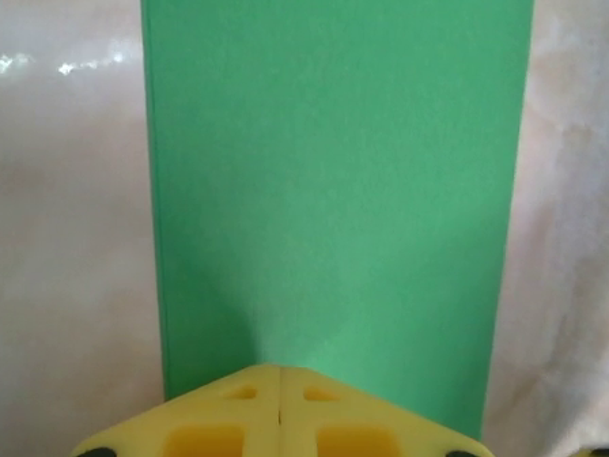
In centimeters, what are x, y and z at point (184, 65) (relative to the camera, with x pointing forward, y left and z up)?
(7.5, 1.7, 2.3)

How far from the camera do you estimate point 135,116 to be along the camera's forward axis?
72mm

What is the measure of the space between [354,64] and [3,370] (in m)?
0.074

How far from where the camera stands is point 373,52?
98mm

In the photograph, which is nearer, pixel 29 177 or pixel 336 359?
pixel 29 177

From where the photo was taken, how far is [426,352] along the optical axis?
13.4 cm

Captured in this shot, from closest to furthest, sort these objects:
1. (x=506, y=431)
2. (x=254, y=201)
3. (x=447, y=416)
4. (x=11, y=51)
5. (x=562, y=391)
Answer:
(x=11, y=51), (x=254, y=201), (x=447, y=416), (x=506, y=431), (x=562, y=391)

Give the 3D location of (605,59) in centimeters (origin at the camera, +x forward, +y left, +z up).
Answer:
(15.9, -8.9, 5.0)

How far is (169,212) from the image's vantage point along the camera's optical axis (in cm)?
8.0

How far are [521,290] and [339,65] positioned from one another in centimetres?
9.9

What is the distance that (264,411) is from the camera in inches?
2.95

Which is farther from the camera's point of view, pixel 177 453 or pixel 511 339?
pixel 511 339

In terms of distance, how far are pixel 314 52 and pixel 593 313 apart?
163 millimetres

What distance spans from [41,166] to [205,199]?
25 mm

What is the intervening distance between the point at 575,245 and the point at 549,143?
44 millimetres

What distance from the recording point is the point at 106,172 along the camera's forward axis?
72mm

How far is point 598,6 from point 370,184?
0.321ft

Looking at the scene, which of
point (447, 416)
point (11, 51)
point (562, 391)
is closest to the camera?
point (11, 51)

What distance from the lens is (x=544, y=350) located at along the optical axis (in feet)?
0.590

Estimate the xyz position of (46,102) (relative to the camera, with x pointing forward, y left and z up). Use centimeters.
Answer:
(6.5, 3.2, 1.6)

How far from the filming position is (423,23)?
105 millimetres

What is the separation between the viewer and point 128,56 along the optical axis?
0.070 metres
